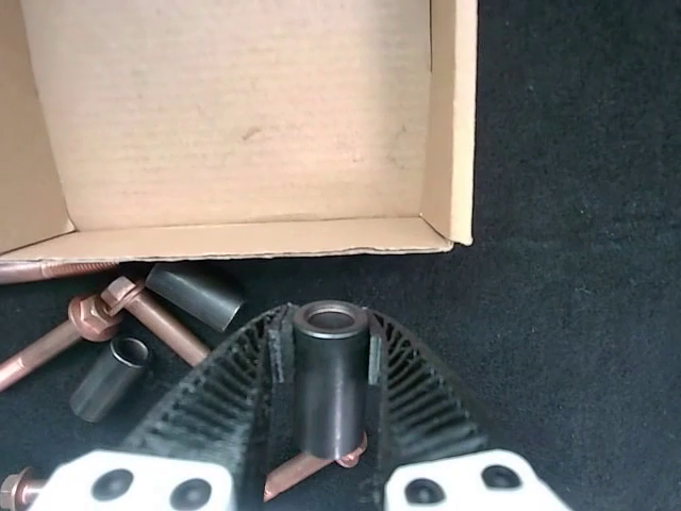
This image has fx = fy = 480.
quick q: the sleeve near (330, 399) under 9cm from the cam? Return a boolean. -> false
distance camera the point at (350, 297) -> 19.2cm
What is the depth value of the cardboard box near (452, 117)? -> 13.5cm
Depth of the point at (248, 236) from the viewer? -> 16.1cm
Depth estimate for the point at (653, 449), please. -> 19.3cm
